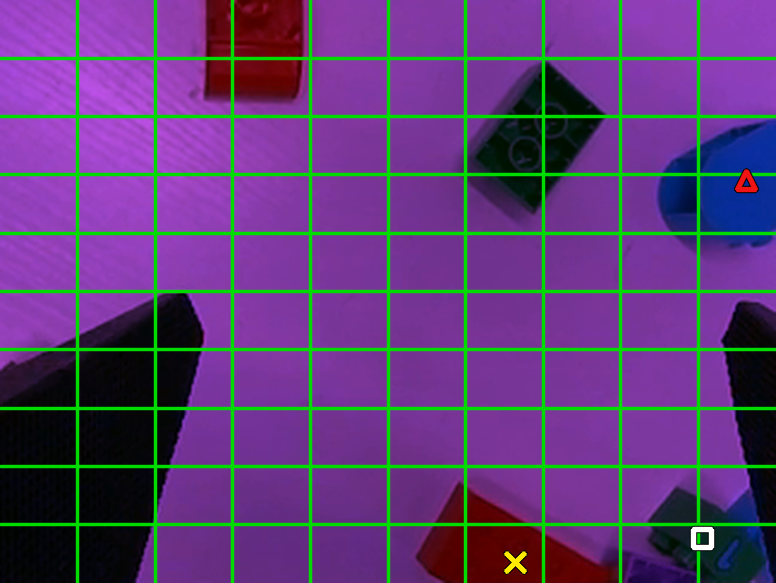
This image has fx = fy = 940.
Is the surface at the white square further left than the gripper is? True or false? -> False
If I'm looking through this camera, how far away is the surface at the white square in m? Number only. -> 0.347
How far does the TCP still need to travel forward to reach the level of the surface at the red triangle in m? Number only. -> 0.152
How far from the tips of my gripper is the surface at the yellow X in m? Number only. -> 0.215
